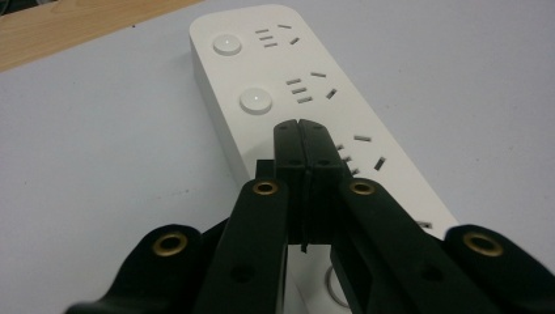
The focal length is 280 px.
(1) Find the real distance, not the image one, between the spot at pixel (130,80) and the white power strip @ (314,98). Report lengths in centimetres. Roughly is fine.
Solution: Around 12 cm.
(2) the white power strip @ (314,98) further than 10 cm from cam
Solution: Yep.
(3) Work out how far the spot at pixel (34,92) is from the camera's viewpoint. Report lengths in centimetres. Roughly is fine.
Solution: Around 17 cm.
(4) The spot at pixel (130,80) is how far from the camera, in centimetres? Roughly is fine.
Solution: Around 18 cm.
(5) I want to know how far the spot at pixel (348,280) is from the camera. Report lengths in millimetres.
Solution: Around 74 mm.
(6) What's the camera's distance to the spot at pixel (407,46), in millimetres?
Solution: Around 220 mm.
